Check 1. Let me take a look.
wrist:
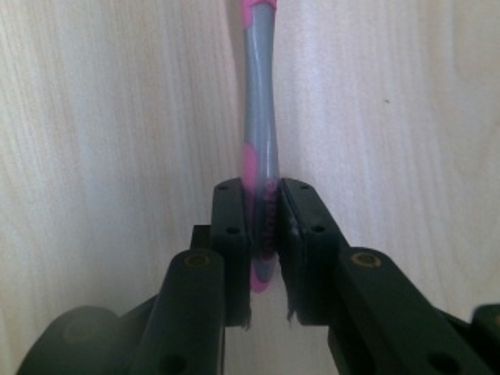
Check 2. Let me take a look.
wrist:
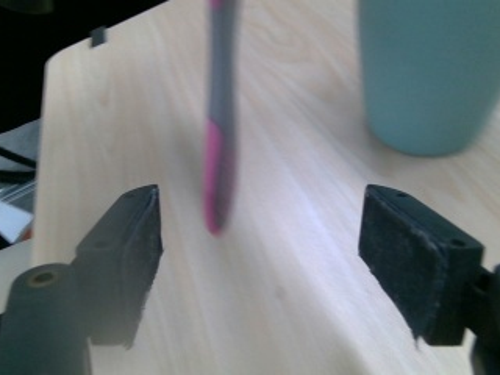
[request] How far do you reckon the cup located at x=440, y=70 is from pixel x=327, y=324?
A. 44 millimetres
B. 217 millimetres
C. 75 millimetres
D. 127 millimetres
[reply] D
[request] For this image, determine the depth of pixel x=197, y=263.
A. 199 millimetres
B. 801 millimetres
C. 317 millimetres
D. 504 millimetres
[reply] A
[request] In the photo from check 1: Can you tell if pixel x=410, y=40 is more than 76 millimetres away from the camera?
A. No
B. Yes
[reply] B
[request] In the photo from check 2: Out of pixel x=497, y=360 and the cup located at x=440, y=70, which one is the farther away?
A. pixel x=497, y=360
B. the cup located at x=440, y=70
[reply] B
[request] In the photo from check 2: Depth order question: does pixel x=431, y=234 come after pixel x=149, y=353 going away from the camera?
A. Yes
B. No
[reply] B
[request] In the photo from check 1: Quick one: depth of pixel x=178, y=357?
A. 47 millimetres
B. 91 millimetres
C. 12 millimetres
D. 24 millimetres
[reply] A
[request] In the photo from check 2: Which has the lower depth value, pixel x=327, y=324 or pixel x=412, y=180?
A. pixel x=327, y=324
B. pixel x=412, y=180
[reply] A
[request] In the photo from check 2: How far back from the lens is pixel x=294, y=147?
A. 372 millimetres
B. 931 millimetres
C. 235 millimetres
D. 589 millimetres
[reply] C
